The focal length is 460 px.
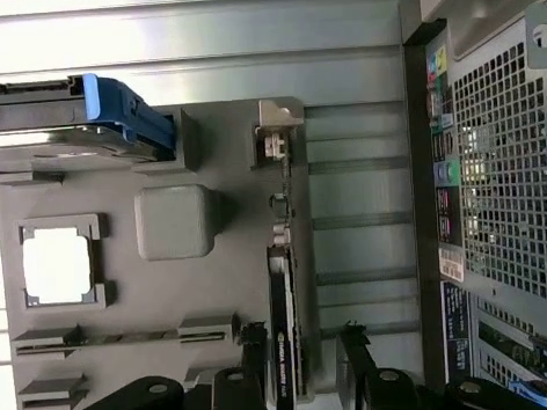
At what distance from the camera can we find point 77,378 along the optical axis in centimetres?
31.8

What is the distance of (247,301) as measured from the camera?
1.054 ft

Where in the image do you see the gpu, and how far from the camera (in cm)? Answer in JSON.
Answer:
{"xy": [284, 330], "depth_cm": 24.7}

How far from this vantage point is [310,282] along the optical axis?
1.063 feet

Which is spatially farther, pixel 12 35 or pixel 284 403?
pixel 12 35

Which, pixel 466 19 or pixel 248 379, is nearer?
pixel 248 379

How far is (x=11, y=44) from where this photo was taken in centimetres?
32.6

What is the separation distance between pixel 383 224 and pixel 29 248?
9.52 inches

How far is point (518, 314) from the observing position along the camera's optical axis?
0.704 feet

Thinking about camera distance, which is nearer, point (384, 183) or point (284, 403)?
point (284, 403)

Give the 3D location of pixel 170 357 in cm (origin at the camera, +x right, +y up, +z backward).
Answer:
(-7.1, -10.6, -31.7)

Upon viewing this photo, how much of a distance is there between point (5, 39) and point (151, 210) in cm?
23.9

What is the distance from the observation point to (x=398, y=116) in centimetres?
32.3

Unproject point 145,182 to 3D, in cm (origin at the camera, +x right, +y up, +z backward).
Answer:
(-8.9, 1.6, -31.8)

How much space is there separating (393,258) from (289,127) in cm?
15.5

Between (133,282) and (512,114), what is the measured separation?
0.836 feet

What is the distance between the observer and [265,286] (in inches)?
12.64

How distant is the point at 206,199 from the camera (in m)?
0.19
